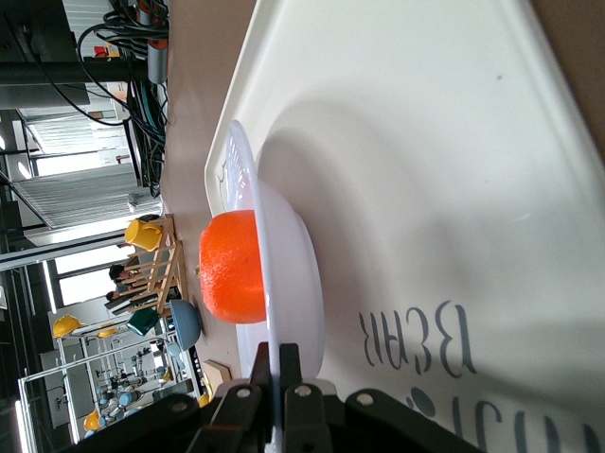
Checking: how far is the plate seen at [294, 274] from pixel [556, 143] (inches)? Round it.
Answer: Roughly 4 inches.
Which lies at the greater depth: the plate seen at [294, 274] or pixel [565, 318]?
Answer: Probably the plate seen at [294, 274].
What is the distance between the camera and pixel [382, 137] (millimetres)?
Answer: Close to 154 millimetres.
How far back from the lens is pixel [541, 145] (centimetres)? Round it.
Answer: Pixel [541, 145] sits about 9 centimetres away.
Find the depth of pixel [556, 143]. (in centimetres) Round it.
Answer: About 9 centimetres from the camera.
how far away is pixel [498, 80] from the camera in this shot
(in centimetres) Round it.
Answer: Looks like 10 centimetres.
